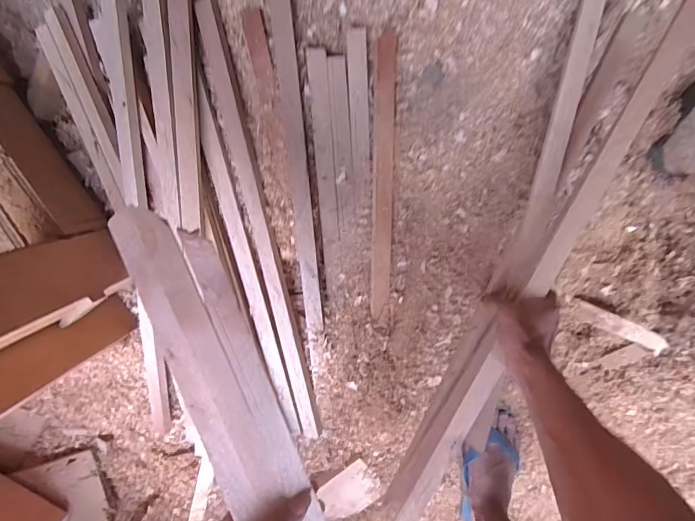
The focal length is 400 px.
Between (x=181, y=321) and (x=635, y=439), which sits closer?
(x=181, y=321)

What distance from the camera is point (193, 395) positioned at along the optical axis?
361 mm

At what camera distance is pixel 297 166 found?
1.784 feet

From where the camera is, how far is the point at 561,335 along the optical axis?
627 millimetres

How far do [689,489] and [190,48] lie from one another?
41.82 inches

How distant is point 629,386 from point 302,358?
1.734ft

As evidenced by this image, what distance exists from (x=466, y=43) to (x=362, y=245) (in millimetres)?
302

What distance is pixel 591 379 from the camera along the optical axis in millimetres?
657

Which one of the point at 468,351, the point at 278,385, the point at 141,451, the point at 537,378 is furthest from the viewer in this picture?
the point at 141,451

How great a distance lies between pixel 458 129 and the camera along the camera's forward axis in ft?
1.823

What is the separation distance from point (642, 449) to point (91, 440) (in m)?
0.971

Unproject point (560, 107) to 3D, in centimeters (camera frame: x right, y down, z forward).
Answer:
(26.8, -19.3, 50.8)

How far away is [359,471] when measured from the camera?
2.281 feet

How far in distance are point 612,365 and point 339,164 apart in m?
0.538

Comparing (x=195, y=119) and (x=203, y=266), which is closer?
(x=203, y=266)

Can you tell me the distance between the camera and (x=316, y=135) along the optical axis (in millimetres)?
547

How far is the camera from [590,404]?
0.665 meters

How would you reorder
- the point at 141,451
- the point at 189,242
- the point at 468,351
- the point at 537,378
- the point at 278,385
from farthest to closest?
the point at 141,451
the point at 278,385
the point at 468,351
the point at 537,378
the point at 189,242

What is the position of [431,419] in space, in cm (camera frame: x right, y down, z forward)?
(11.4, 21.5, 54.6)

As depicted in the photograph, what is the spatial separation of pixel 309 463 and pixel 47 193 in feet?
1.862

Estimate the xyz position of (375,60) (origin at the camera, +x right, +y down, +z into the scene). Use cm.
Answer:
(3.7, -26.1, 52.7)

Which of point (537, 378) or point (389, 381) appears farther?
point (389, 381)

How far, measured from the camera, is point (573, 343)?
2.071ft
